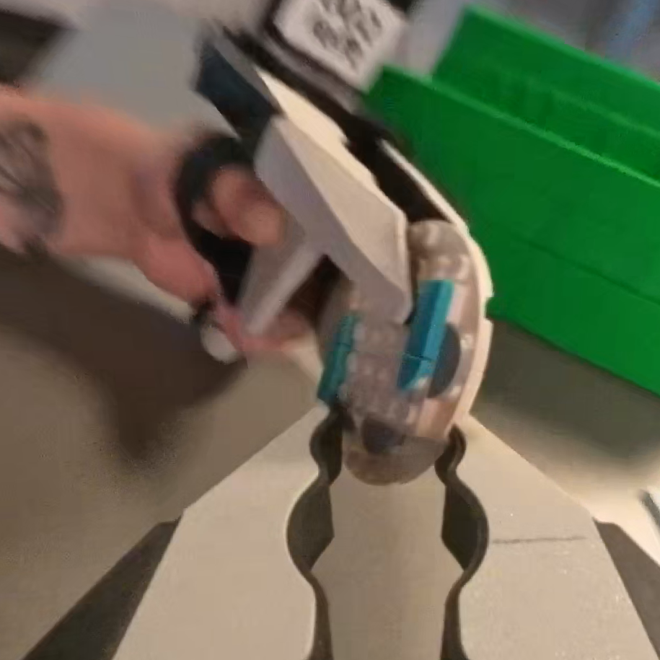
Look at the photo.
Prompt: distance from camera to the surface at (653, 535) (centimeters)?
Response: The camera is 23.1 centimeters from the surface at (653, 535).

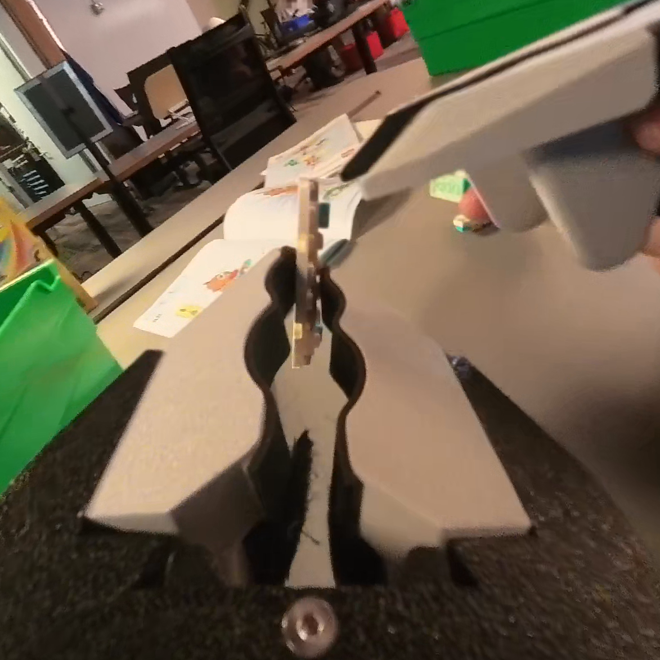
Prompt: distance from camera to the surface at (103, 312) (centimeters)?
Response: The camera is 46.8 centimeters from the surface at (103, 312).

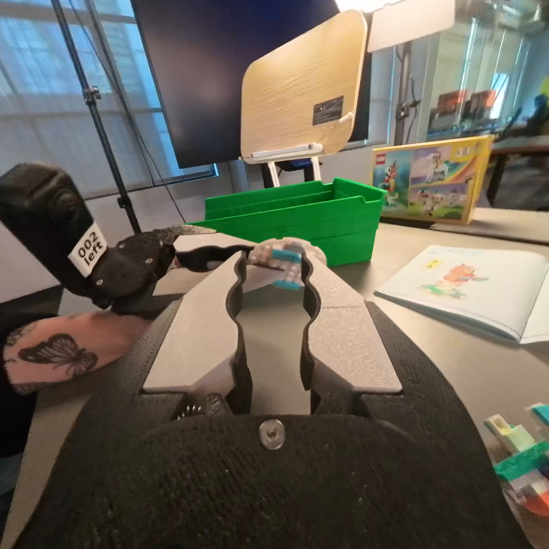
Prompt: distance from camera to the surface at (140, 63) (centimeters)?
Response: The camera is 217.7 centimeters from the surface at (140, 63).

